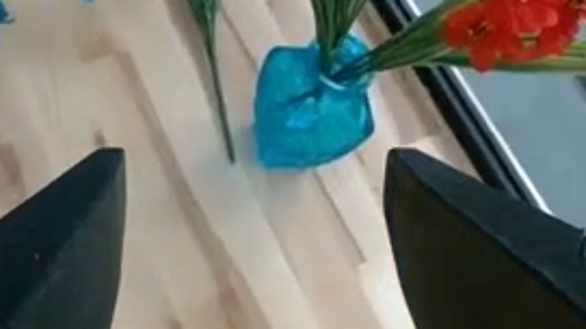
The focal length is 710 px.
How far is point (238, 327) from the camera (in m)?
0.47
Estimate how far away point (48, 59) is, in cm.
54.8
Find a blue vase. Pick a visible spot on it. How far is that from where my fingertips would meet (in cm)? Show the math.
Where the fingertips would meet: pixel (275, 185), depth ≈ 10.9 cm
Blue vase: pixel (312, 113), depth ≈ 46.7 cm
Ahead = object depth - fingertip depth = 46.7 - 10.9 = 35.8 cm
Right of the fingertips ≈ 5.9 cm
Down from the fingertips ≈ 1.4 cm
Straight-line distance = sqrt(ahead^2 + right^2 + down^2) = sqrt(35.8^2 + 5.9^2 + 1.4^2) = 36.3 cm
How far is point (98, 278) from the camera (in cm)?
8.6
